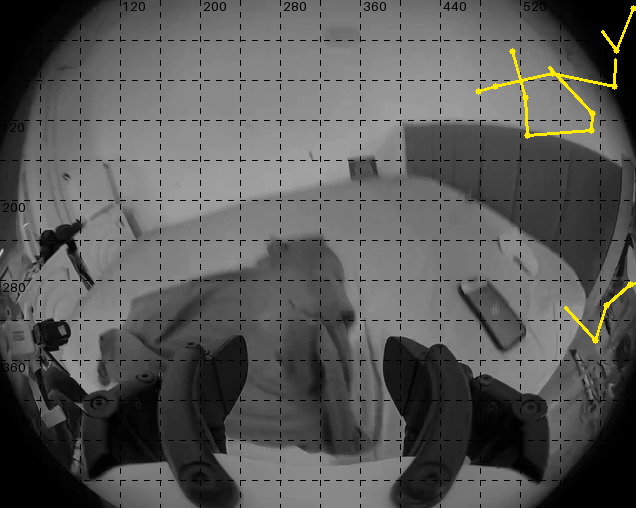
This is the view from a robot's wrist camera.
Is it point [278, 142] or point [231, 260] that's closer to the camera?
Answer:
point [231, 260]
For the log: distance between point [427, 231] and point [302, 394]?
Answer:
0.446 m
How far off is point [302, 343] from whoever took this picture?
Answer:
0.250 m
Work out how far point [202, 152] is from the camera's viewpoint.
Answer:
0.974 m
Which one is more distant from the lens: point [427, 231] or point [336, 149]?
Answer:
point [336, 149]
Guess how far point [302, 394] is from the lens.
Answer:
0.185 m
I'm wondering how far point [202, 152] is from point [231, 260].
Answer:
0.979 m
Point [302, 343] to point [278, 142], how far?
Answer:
1.112 m
